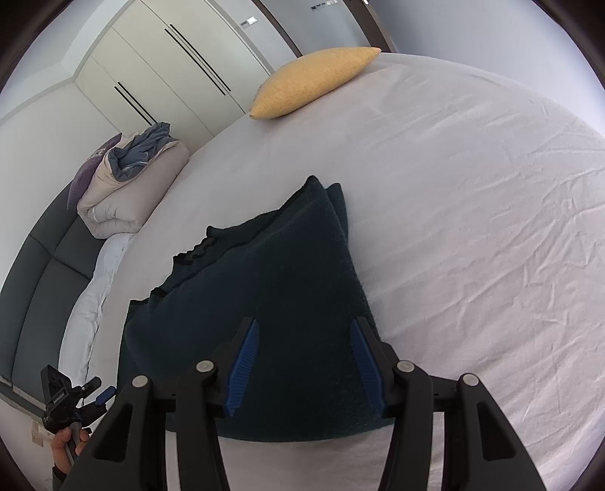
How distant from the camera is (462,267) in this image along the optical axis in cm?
13.9

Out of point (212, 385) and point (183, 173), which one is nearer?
point (212, 385)

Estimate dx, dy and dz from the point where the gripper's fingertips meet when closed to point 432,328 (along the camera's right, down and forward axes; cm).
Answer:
(8.1, 0.7, 0.2)

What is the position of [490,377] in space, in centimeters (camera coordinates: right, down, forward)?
(10.9, 6.8, 9.2)

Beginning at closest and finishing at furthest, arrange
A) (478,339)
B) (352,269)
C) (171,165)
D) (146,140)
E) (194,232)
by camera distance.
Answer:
1. (478,339)
2. (352,269)
3. (194,232)
4. (146,140)
5. (171,165)

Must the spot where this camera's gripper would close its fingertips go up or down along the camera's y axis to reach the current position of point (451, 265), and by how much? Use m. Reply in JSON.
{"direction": "up", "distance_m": 0.033}

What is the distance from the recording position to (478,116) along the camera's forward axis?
0.647 ft

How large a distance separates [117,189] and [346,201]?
1192 millimetres

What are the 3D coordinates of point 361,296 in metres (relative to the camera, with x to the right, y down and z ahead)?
(0.041, 0.025, 0.164)

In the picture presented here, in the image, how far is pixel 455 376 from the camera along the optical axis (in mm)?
106

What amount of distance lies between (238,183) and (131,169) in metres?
0.880

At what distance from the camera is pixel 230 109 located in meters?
1.881

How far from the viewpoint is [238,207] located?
0.390 metres

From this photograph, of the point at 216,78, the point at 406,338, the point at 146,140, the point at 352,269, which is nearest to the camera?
the point at 406,338

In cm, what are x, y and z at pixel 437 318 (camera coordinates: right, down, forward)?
(8.6, 3.7, 13.2)

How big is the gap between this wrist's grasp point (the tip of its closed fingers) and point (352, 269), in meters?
0.071

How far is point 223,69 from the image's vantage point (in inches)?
61.10

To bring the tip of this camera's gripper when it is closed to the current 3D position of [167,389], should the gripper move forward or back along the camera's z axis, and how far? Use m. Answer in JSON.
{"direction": "back", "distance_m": 0.060}

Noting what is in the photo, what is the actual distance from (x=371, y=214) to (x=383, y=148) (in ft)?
0.387

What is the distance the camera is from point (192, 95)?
5.415ft

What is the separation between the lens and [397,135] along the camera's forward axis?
26.3cm

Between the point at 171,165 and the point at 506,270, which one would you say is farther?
the point at 171,165

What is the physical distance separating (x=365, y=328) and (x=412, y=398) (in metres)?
0.052

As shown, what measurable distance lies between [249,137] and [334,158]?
50.4 centimetres

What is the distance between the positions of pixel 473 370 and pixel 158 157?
1464mm

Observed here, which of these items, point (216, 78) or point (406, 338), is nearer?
point (406, 338)

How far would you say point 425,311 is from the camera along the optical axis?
0.457 feet
